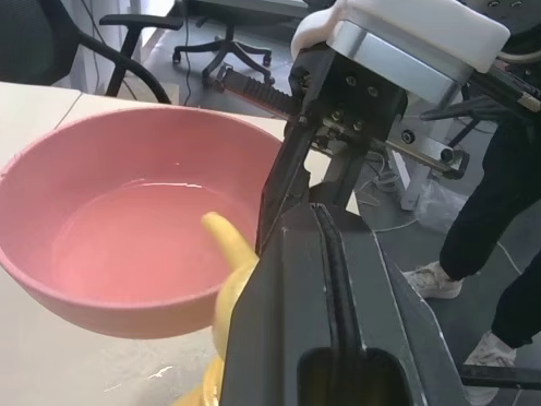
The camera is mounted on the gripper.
The depth of the point at (111, 54) is 112.1 centimeters.
The point at (307, 193) has a depth from the camera of 18.4 centimeters.
Going straight from the point at (344, 9) to the point at (307, 193) covers 7.8 centimeters.
In camera coordinates, the point at (305, 70) has a depth of 16.5 centimeters.
From where the picture was taken, the point at (308, 255) is about 7.1 centimeters away.
The camera sees the point at (295, 158) at a depth of 16.7 centimeters.
The camera is separated from the point at (383, 69) by 12.8 centimeters.
